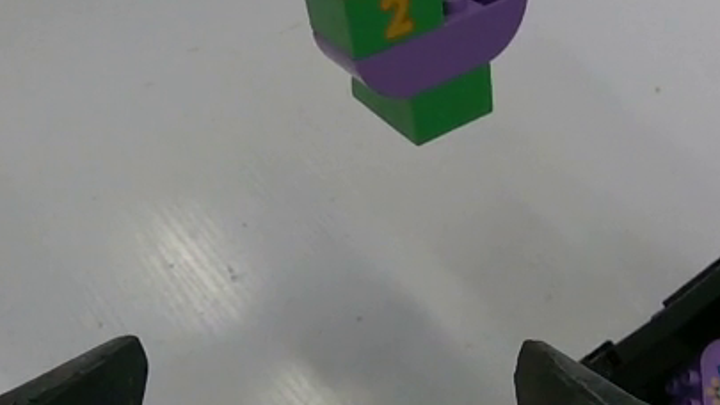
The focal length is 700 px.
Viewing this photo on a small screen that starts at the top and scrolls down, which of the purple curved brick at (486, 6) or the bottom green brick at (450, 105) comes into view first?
the purple curved brick
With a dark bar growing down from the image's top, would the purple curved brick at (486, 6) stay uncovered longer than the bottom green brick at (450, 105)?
no
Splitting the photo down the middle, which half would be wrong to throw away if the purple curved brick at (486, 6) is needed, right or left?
right
